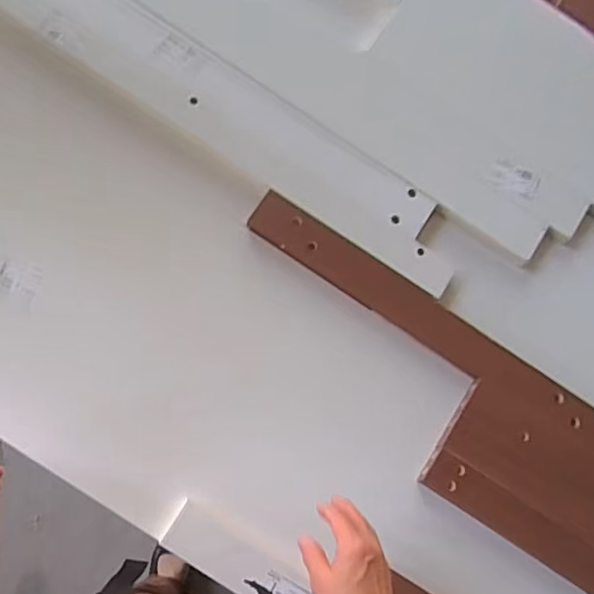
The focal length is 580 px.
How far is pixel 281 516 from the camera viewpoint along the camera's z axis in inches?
27.56

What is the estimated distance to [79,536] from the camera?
126.1 centimetres

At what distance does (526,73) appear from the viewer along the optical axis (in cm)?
92.1

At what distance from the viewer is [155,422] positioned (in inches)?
27.94

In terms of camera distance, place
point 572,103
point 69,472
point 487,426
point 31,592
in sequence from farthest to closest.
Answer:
point 31,592
point 572,103
point 487,426
point 69,472

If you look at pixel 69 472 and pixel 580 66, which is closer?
pixel 69 472

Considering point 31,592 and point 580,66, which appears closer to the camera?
point 580,66

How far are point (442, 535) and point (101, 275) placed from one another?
0.527m

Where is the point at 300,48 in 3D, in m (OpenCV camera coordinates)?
(-0.002, -0.325, 0.888)

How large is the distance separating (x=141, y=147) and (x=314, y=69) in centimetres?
28.7

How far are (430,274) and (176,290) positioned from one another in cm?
31.6

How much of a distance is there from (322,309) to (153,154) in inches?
10.97

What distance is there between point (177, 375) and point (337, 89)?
45.6cm

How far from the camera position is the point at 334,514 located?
54.7 cm

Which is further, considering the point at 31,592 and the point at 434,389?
the point at 31,592

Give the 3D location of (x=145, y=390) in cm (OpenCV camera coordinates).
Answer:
(-19.4, 12.2, 71.7)

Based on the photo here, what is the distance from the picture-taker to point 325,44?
34.65 inches

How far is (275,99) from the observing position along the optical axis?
0.769 m

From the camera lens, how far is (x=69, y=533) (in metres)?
1.255

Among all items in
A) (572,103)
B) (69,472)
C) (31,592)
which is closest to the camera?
(69,472)

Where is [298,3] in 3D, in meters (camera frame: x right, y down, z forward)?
(-0.005, -0.375, 0.877)

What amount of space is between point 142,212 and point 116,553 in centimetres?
92.5

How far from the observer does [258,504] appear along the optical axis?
70.3cm
